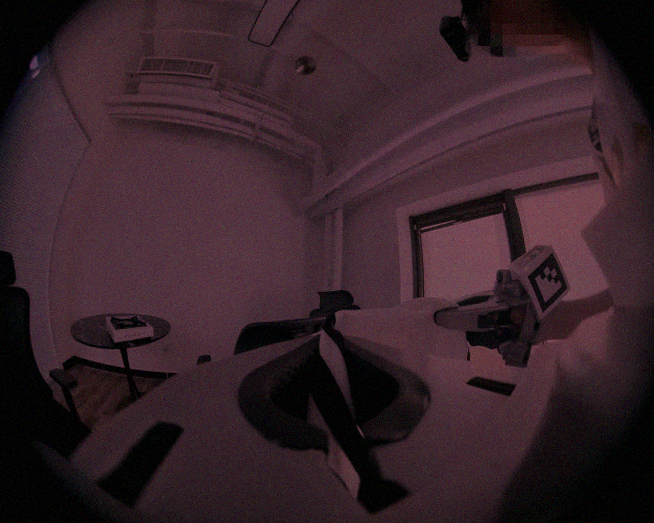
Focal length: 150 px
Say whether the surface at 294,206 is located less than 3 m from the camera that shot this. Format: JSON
{"answer": true}
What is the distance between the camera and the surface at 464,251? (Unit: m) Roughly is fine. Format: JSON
{"answer_m": 1.1}
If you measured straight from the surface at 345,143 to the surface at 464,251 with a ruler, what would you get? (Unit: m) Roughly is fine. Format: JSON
{"answer_m": 1.9}
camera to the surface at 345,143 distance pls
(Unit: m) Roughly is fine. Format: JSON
{"answer_m": 1.8}
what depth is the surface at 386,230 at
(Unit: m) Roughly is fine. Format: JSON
{"answer_m": 1.5}
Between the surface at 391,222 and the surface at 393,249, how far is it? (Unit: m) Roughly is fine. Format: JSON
{"answer_m": 0.3}
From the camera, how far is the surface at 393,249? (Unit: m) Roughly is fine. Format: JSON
{"answer_m": 1.4}
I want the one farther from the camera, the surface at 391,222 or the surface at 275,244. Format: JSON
{"answer": "surface at 275,244"}
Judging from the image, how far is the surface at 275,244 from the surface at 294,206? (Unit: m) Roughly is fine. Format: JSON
{"answer_m": 0.6}
